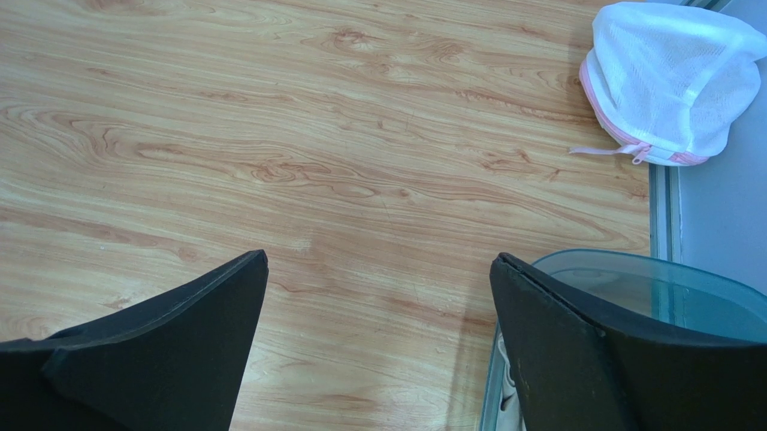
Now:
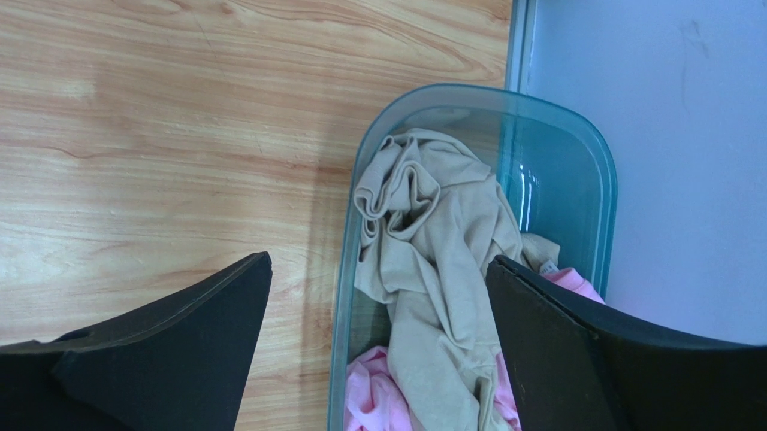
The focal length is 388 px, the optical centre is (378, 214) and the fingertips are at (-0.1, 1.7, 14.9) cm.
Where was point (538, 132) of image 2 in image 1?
[704, 305]
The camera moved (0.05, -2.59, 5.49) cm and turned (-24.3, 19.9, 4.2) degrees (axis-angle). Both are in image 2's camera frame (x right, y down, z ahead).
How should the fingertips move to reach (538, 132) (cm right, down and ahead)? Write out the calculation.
Same point in image 1: (704, 305)
Lens distortion: small, but the parallax is too slight for a reliable depth
Estimated depth ~ 35.2 cm
Right of the camera ~ 14.7 cm
Down from the camera ~ -7.5 cm
From the fingertips = (right, down, depth) - fingertips = (14.7, -7.5, 35.2) - (-0.1, 1.7, 14.9) = (14.8, -9.2, 20.3) cm
Between the fingers? no
